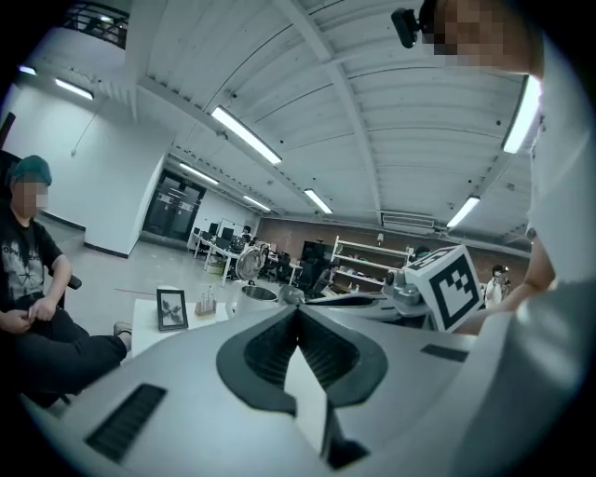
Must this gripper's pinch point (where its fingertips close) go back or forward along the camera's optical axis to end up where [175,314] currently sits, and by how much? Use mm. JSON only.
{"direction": "forward", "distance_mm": 284}

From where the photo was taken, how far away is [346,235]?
4.442 m

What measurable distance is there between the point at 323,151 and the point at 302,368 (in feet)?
8.586

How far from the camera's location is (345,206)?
401.5cm

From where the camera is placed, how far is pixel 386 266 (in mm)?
3250

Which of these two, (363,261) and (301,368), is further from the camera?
(363,261)

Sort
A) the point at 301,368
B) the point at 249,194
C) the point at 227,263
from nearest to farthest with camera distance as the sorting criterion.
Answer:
the point at 301,368 → the point at 227,263 → the point at 249,194

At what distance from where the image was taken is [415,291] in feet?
0.365

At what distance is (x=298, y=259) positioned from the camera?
4.779 m

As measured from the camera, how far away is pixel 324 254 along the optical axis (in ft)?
14.409

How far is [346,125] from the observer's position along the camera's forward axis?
4.925ft

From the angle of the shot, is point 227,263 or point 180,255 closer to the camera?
point 227,263

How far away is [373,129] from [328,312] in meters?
2.176

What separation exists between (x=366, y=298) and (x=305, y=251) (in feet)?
15.102

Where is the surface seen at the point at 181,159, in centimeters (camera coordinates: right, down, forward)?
(-325.0, -222.0, 304.9)

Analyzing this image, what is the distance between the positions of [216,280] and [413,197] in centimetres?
478.2

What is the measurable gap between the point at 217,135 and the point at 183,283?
2711 mm

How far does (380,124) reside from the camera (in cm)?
130.1

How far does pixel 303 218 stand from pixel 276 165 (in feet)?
7.805

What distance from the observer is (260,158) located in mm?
2634

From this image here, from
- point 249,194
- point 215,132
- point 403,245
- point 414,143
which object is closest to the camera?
point 414,143

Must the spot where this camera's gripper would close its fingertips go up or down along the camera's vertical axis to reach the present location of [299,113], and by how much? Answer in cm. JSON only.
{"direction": "up", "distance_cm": 169.7}

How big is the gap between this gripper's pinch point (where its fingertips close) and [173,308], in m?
0.589

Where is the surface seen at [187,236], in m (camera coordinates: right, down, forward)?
(-3.804, -0.062, 4.272)

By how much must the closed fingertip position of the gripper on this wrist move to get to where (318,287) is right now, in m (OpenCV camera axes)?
(0.491, 1.020, 2.835)

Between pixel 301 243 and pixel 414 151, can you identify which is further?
pixel 301 243

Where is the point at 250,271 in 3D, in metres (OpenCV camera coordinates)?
(-0.166, 0.122, 0.490)
